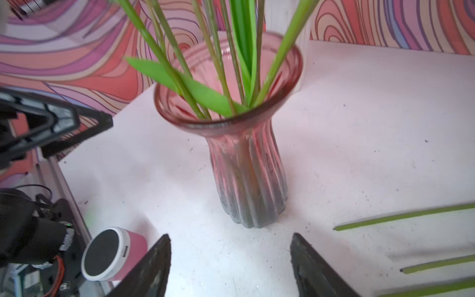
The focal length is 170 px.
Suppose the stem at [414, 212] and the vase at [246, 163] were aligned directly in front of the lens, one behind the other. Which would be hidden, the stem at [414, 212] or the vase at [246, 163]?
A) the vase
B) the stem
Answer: B
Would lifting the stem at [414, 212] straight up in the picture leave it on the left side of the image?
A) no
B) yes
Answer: A
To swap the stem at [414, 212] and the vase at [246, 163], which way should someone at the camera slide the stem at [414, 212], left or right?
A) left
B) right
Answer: A
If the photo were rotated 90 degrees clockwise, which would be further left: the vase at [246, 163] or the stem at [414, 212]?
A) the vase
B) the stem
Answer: B
